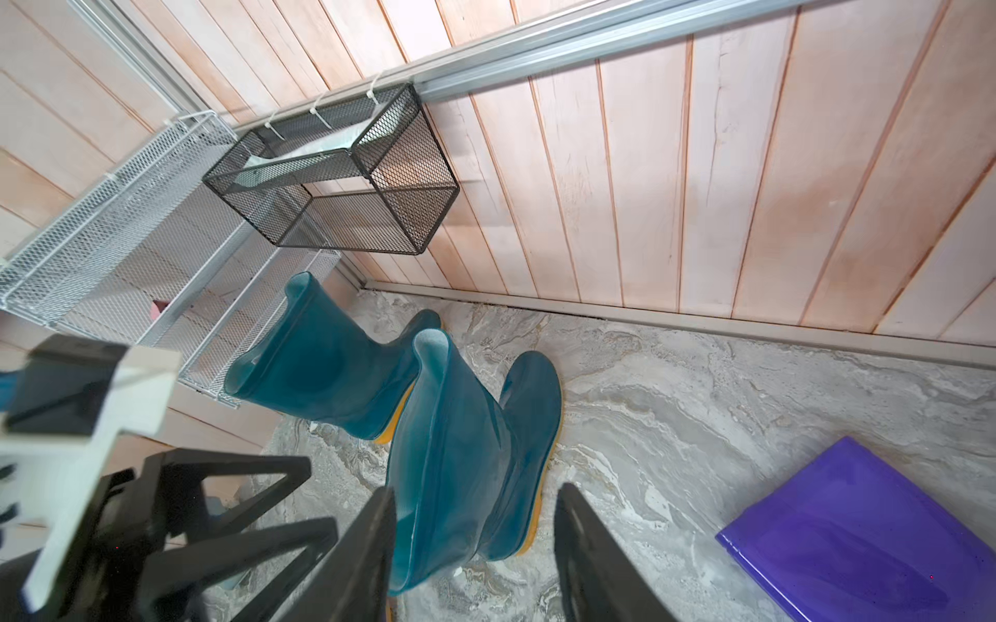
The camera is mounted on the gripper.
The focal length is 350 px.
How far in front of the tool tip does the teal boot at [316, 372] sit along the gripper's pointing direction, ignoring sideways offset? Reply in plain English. The remaining forward travel before the fingers are even with the teal boot at [316, 372] is 29.7 cm.
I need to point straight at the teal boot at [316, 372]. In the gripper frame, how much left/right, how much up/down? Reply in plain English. To center the teal boot at [316, 372] on the tool axis, the gripper moves 20.7 cm to the left and 17.9 cm down.
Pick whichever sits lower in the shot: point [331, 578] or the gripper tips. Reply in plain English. Point [331, 578] is lower in the shot.
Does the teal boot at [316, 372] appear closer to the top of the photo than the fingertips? Yes.
